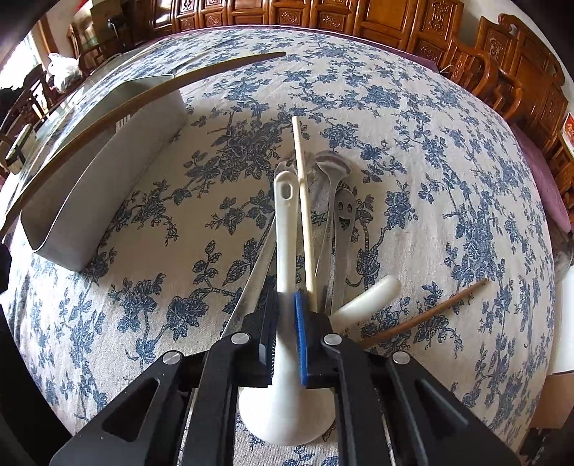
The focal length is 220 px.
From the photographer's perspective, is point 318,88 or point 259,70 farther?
point 259,70

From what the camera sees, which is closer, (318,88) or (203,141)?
(203,141)

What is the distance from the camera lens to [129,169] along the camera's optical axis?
0.485ft

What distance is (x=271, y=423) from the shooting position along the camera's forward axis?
0.286 feet

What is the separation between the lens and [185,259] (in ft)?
0.454

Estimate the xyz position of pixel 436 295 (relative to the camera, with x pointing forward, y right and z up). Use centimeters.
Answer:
(12.9, 10.9, -3.9)

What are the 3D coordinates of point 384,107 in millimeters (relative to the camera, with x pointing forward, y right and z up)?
(210, 118, 162)

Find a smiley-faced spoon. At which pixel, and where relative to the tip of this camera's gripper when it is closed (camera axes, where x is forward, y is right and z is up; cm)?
[345, 212], offset (2.2, 4.1, 5.8)

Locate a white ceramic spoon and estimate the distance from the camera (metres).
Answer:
(285, 229), 0.121 metres

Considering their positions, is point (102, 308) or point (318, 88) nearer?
point (102, 308)

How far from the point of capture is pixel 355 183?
163mm

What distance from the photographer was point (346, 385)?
0.054 metres

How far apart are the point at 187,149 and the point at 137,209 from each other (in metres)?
0.071

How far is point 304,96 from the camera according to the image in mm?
210

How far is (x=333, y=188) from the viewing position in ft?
0.521

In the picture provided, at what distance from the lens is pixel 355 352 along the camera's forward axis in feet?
0.227

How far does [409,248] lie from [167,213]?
7.17 inches

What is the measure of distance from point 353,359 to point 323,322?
3.0 cm

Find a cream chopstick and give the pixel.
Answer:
[303,201]

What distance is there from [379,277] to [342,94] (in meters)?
0.214

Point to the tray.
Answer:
(90,201)
